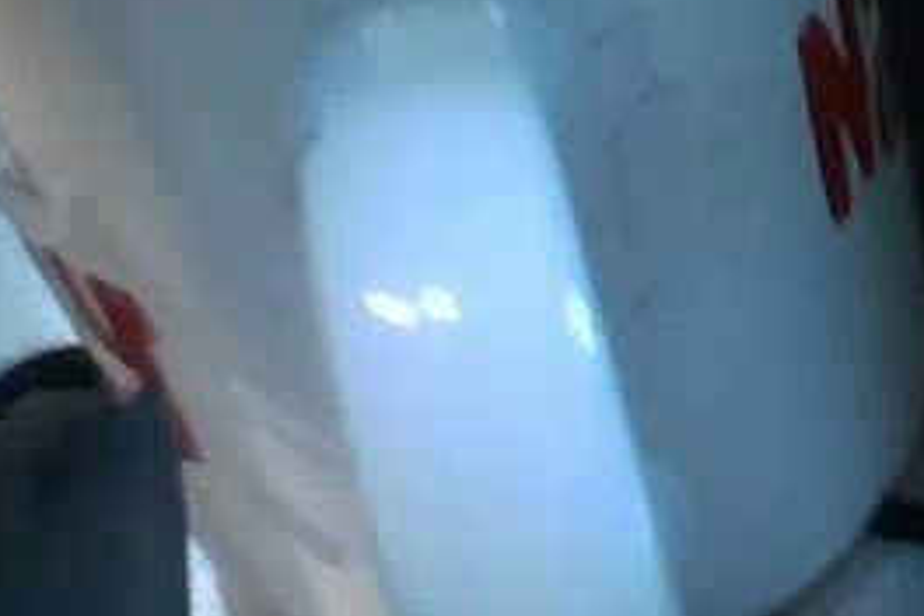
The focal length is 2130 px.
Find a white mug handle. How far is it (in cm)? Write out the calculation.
Pixel: (523, 558)
Edge pixels: (355, 457), (617, 390)
Size in the image = sqrt((617 - 355)**2 + (457 - 390)**2) = 270 px
True size ~ 1.5 cm
Distance from the camera = focal length * true size / size in the image = 2130 * 1.5 / 270 = 11.8 cm
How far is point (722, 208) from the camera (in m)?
0.168
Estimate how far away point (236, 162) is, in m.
0.151
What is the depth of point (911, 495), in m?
0.209
